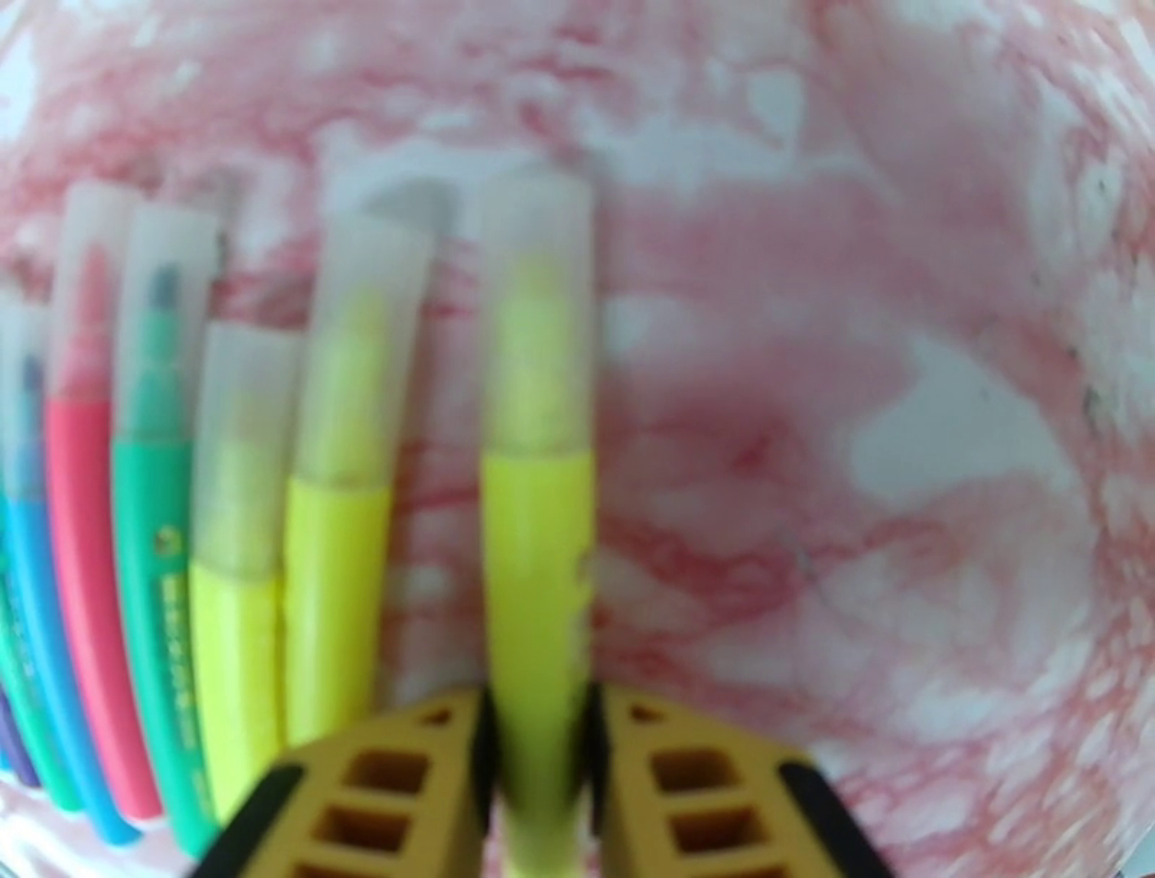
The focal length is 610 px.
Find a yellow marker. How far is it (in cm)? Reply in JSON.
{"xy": [250, 364], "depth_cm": 8.1}
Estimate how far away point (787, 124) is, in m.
0.082
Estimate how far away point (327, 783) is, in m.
0.057
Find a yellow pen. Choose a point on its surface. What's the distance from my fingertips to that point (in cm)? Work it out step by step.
Where the fingertips would meet: at (558, 714), depth ≈ 9.0 cm
Yellow pen: at (534, 214), depth ≈ 8.2 cm
Forward = object depth - fingertip depth = 8.2 - 9.0 = -0.8 cm
Right of the fingertips ≈ -0.4 cm
Down from the fingertips ≈ -7.7 cm
Total distance = √(forward² + right² + down²) = √((-0.8)² + (-0.4)² + (-7.7)²) = 7.8 cm
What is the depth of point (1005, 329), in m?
0.085
